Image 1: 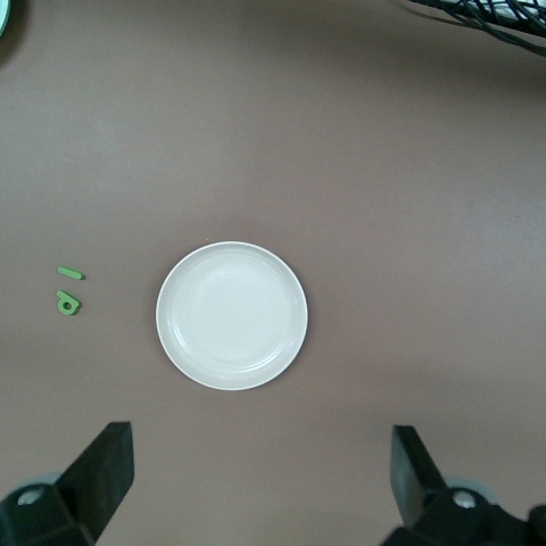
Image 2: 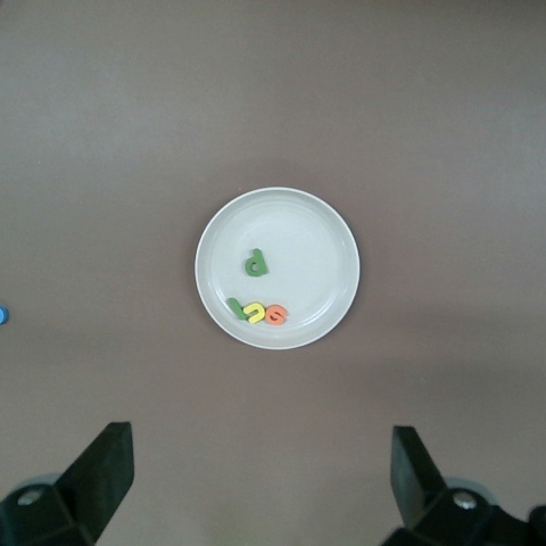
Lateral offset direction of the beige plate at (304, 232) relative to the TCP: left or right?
right
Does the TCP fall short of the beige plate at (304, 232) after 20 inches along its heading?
No
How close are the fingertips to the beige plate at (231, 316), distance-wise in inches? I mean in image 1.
17.4
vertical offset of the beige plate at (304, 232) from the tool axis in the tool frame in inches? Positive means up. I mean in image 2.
2.6
